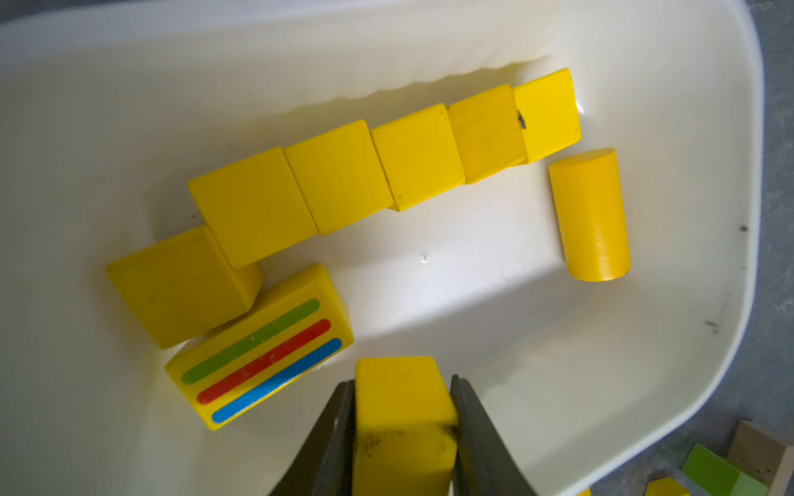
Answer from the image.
Prompt: Moving your eyes upward from the bottom of the picture, which do you hit first: the matte green brick near (707, 469) or the yellow cylinder near (585, 178)?
Response: the matte green brick

Prompt: Would a depth camera at this viewpoint give the matte green brick near (707, 469) a greater depth reading than the yellow cylinder near (585, 178)?
Response: yes

Prompt: The matte green brick near (707, 469) should sit in the middle of the final image. Adding canvas is not allowed, only trimming: which side, left or right?
Response: left

Prompt: If the yellow cylinder near (585, 178) started tipping sideways toward the small yellow block near (335, 162), which side of the yellow cylinder near (585, 178), left or right as the camera sees it, would need a brace?
Response: left

Prompt: Which side of the photo, top or bottom, should a crop start from so that the matte green brick near (707, 469) disappears before the small yellow block near (335, 162)?
Response: bottom

Prompt: Making a collage where they overlap and the real depth order is kept, which of the yellow cylinder near (585, 178) or the matte green brick near (707, 469) goes in front?
Response: the yellow cylinder

